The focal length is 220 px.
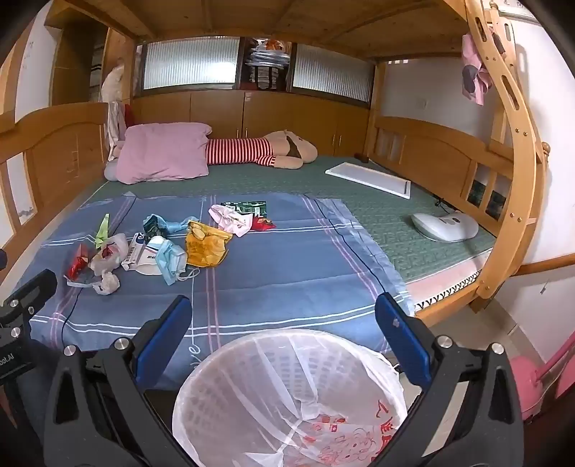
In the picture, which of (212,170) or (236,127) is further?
(236,127)

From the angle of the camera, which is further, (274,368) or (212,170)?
(212,170)

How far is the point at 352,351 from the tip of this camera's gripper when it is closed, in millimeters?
208

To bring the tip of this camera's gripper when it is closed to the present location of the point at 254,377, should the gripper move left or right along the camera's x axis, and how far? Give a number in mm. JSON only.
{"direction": "left", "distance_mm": 50}

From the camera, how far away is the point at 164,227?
1.696ft

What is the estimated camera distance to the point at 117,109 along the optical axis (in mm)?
880

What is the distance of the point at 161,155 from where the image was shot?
914 millimetres

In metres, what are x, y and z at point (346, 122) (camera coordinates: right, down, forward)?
(0.504, -0.910, 1.600)

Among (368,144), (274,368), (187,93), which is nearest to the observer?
(274,368)

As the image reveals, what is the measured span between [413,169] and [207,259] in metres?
1.399

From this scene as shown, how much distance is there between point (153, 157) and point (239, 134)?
2.357 ft

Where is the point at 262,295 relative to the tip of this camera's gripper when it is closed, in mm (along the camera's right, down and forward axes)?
(-43, 82, 282)

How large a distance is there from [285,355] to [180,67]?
1766 mm

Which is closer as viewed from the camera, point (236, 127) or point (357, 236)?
point (357, 236)

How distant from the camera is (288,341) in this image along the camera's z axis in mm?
300

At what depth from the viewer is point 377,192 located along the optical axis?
1033 mm

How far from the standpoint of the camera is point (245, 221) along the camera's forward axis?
57.5 cm

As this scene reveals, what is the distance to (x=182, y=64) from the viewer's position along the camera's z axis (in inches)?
43.73

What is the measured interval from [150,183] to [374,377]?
1.079m

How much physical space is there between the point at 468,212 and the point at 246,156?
129.0cm

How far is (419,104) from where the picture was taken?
3.730ft

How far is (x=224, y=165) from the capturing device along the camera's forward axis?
118.6 centimetres

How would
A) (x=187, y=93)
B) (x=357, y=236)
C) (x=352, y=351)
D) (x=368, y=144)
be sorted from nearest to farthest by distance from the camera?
(x=352, y=351), (x=357, y=236), (x=187, y=93), (x=368, y=144)

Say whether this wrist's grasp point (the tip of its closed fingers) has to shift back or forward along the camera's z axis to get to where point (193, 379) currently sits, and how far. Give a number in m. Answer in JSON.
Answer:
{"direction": "forward", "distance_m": 0.095}

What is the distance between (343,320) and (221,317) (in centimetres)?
22.0

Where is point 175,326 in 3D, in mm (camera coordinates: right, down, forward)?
(-51, 43, 87)

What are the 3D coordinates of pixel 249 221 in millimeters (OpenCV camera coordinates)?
(-94, -31, 577)
